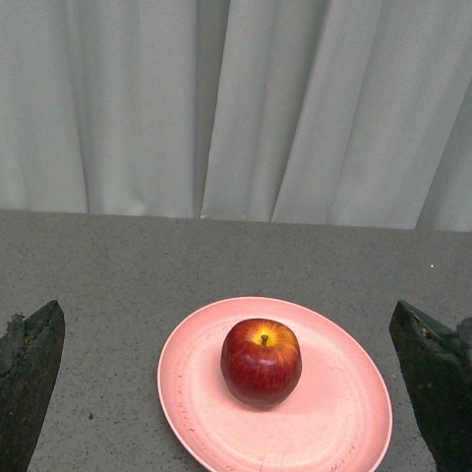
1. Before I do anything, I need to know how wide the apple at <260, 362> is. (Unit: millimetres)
73mm
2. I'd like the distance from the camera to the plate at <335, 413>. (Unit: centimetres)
38.3cm
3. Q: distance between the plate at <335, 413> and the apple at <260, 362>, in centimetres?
10.8cm
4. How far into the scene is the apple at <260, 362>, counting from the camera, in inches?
13.7in
